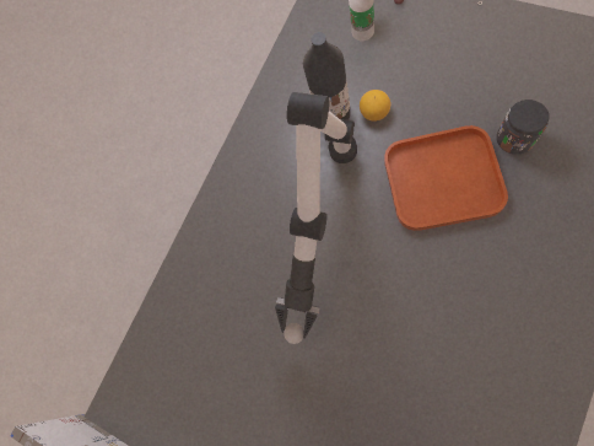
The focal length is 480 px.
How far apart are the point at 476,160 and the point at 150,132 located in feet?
4.781

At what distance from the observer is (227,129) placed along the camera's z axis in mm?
2041

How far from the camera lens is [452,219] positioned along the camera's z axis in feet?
3.605

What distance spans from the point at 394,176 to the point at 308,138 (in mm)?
443

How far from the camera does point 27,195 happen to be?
212.5 cm

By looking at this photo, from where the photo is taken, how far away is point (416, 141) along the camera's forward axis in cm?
117.5

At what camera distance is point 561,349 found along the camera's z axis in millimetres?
1021

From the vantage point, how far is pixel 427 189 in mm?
1150

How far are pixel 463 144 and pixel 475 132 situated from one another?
0.039 meters

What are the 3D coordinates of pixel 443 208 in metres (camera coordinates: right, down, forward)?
(0.338, -0.035, 1.133)

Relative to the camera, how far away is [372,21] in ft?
4.046

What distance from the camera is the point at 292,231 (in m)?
0.885

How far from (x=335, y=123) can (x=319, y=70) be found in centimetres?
14.9

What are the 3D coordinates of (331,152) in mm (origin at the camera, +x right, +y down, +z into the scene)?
(85, -172, 1181)

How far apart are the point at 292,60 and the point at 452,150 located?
19.23 inches

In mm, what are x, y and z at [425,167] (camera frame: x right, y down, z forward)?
(305, -133, 1165)

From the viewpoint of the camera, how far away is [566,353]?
3.340ft
